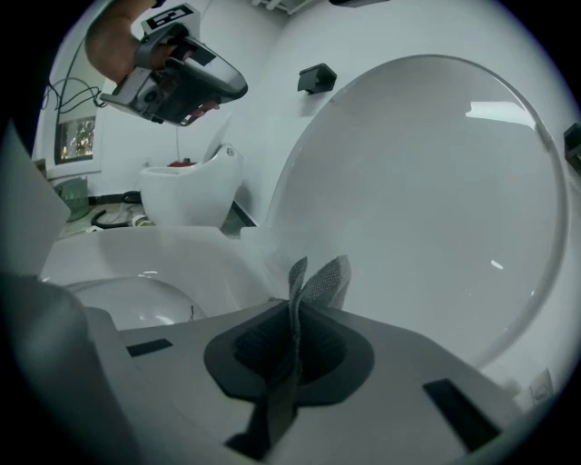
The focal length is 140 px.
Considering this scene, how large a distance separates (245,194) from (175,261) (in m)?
1.147

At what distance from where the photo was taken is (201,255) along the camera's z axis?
16.6 cm

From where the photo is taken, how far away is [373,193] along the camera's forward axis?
13.9 cm

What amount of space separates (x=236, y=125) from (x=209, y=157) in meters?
1.046

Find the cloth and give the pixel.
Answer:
(326, 284)

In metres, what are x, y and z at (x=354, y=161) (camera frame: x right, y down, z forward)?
(0.078, -0.093, 0.160)

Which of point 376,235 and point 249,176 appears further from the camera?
point 249,176

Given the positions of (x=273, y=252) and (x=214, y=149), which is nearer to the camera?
(x=273, y=252)

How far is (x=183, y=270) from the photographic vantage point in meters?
0.148

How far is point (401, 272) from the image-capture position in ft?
0.349

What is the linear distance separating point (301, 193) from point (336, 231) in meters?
0.091

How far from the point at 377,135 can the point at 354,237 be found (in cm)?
13.4

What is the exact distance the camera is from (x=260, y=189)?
3.307 feet

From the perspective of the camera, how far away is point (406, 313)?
0.091 metres

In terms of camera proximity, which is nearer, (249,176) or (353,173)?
(353,173)

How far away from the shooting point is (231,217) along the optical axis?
1.274 meters

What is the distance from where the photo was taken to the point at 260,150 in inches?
39.12

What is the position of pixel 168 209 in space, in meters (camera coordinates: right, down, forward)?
(-0.774, -0.141, 0.661)
